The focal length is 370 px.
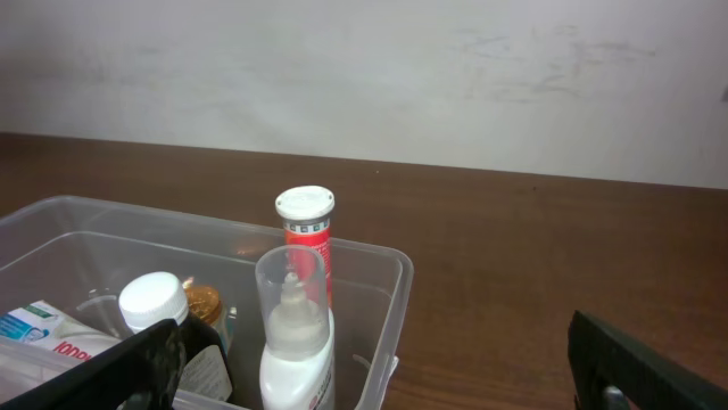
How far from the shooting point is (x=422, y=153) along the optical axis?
0.611 meters

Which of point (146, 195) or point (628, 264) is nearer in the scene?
point (628, 264)

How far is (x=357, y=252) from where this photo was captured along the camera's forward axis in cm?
25.3

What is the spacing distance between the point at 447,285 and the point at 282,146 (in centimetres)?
41.0

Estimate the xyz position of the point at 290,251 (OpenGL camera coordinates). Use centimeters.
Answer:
(-3.5, -2.3, -18.4)

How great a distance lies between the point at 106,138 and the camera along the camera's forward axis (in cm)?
72.3

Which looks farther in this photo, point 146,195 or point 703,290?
point 146,195

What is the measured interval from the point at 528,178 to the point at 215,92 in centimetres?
53.6

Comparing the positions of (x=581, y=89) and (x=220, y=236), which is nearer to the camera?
(x=220, y=236)

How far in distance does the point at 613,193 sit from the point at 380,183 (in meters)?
0.340

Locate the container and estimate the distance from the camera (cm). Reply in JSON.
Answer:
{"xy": [381, 289], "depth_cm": 25.8}

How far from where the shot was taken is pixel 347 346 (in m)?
0.298

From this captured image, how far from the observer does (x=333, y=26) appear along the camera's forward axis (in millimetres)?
541

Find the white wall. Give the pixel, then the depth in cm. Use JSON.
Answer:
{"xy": [364, 79], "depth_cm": 57.0}

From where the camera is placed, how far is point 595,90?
51.4 centimetres

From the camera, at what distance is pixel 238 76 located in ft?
1.997

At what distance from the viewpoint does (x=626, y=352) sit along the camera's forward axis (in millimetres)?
73

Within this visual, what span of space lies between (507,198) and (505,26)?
234 millimetres

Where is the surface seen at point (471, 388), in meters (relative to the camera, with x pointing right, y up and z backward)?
(0.081, -0.135, -0.269)
